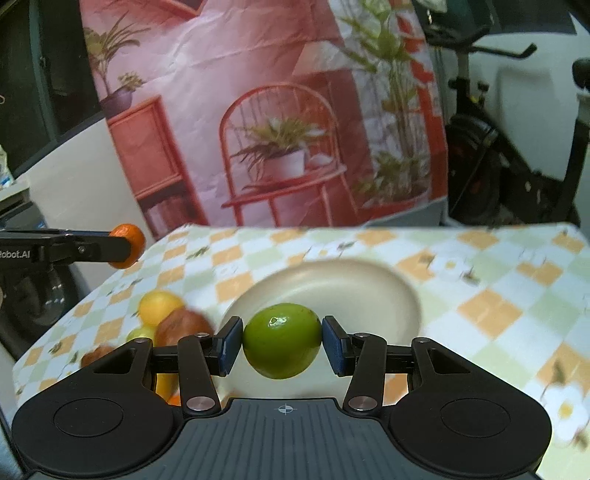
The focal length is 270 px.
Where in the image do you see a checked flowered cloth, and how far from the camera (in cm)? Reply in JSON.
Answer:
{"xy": [487, 314], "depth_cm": 20.7}

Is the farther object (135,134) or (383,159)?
(383,159)

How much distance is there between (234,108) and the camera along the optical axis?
78.0cm

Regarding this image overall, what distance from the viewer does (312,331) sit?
134 millimetres

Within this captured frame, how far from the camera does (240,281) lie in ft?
1.28

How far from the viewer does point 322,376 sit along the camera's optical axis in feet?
0.70

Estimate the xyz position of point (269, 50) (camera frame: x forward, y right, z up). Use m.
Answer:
(0.710, -0.043, 0.675)

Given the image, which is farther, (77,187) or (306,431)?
(77,187)

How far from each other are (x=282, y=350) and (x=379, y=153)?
39.45 inches

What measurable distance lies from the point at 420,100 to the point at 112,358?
120.2 cm

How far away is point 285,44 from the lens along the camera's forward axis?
0.71 metres

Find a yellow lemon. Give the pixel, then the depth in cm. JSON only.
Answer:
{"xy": [159, 307], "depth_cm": 30.1}

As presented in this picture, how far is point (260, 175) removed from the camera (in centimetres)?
89.7

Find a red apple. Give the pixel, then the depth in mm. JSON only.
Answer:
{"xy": [182, 326], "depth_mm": 243}

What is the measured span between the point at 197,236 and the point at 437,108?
3.461ft

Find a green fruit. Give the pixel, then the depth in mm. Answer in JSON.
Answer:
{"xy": [282, 340], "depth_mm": 128}

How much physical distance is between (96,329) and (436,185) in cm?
127.6

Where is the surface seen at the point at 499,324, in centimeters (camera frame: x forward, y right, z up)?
(19.0, 20.0, -6.1)

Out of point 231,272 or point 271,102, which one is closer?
point 231,272

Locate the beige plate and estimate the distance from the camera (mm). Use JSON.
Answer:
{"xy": [368, 288], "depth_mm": 283}

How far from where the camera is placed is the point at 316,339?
0.440 feet

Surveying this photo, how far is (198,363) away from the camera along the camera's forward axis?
7.7cm
